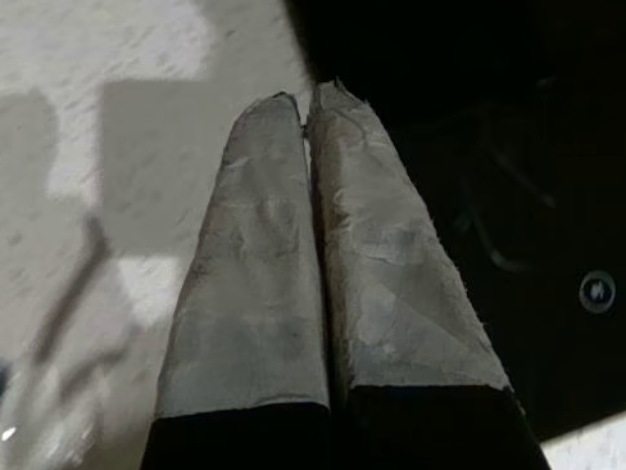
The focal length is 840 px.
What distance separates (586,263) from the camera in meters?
0.307

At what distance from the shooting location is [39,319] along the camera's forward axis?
273 millimetres

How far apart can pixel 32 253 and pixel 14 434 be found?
0.059 meters

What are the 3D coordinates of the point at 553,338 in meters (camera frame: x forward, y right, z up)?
(0.305, 0.083, -0.035)

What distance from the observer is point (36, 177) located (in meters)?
0.273

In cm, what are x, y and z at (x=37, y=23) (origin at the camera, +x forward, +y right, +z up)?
(27.3, -9.4, 7.2)

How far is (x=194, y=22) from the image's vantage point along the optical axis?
11.14 inches

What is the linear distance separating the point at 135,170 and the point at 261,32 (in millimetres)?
65

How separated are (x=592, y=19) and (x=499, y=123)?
0.173 ft

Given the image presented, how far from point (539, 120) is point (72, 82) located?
0.164 m

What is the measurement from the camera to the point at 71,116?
0.902 feet

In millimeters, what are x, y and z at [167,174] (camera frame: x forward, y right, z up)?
(281, -50, 21)

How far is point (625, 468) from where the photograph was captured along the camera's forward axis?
0.313 meters

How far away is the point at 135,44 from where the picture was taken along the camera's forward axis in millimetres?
279

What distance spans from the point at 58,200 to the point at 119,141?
29mm

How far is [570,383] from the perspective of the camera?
306mm

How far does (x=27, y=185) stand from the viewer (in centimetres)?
27.2

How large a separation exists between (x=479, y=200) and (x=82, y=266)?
0.454 ft
